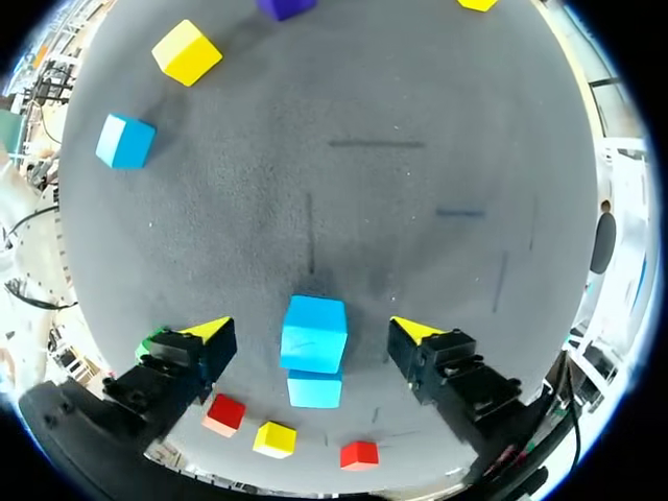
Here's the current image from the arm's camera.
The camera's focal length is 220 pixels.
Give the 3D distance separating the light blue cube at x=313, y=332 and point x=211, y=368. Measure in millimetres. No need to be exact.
~49 mm
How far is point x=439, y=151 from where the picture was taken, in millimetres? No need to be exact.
~100 mm
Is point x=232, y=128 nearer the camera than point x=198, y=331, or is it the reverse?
point x=198, y=331
